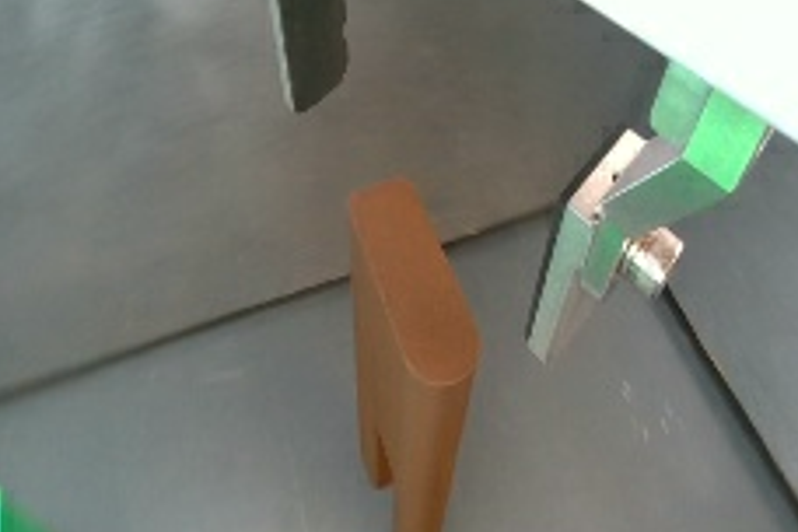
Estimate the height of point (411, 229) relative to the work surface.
Its height is 0.150 meters.
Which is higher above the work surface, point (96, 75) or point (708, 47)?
Point (708, 47) is higher.
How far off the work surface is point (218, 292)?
It's 0.017 meters up.
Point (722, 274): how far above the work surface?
Its height is 0.029 meters.
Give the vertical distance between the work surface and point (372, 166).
Its height is 0.044 meters.
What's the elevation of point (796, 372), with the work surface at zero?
It's 0.032 meters up.
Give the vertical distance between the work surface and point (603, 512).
Its height is 0.000 meters.
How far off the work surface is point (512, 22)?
Its height is 0.081 meters.
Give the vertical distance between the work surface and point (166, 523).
It's 0.000 meters up.
